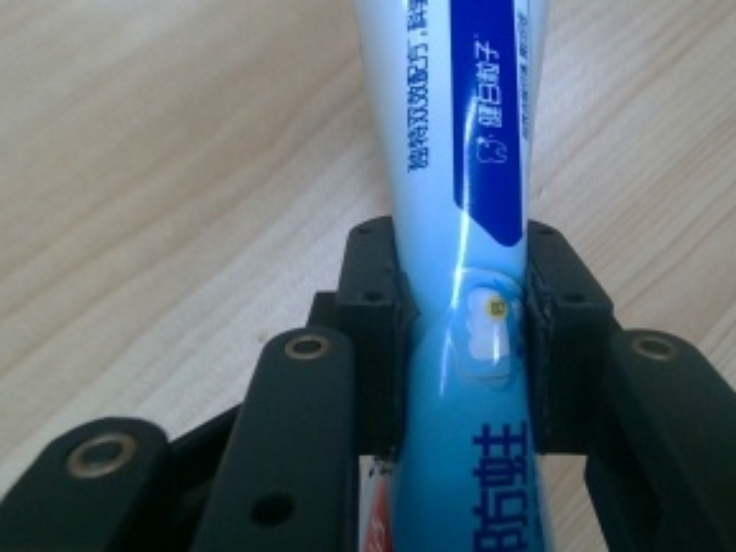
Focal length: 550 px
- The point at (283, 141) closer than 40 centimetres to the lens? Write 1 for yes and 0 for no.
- 1
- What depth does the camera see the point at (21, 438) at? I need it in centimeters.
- 16.5 centimetres.
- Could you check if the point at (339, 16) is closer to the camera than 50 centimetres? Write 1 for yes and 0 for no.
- 1
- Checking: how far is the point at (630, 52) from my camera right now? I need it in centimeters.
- 18.3 centimetres.
